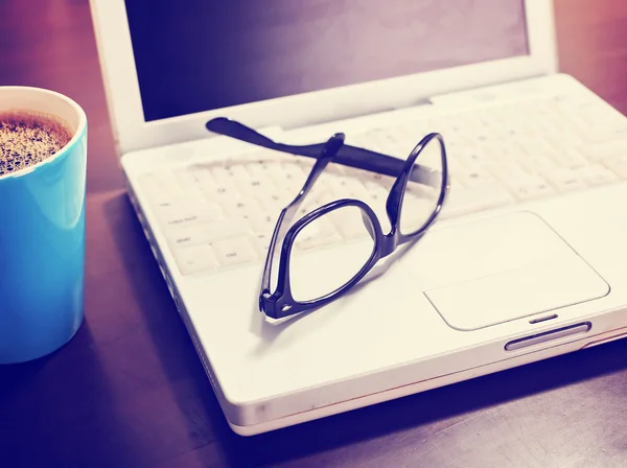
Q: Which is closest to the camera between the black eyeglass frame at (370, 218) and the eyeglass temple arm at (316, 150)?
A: black eyeglass frame
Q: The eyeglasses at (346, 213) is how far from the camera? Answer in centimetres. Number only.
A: 60.3
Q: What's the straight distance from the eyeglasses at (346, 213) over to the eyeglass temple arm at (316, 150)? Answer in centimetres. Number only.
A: 6.3
